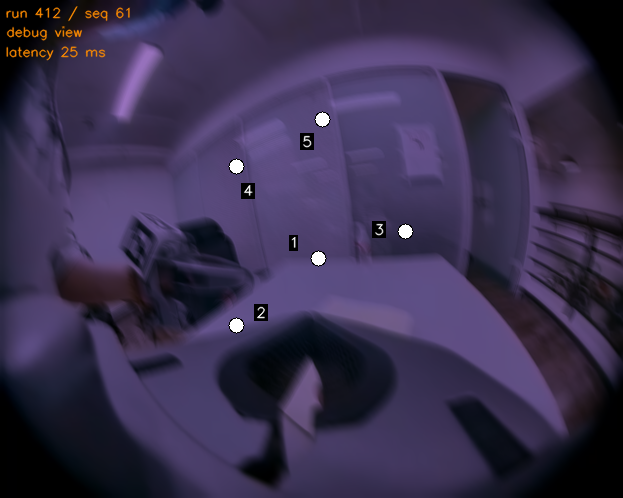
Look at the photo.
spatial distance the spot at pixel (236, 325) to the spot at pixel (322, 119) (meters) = 1.62
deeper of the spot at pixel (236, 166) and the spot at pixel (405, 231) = spot at pixel (236, 166)
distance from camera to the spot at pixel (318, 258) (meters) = 1.49
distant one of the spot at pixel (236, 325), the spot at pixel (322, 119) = spot at pixel (322, 119)
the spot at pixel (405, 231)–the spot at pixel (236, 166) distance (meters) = 1.94
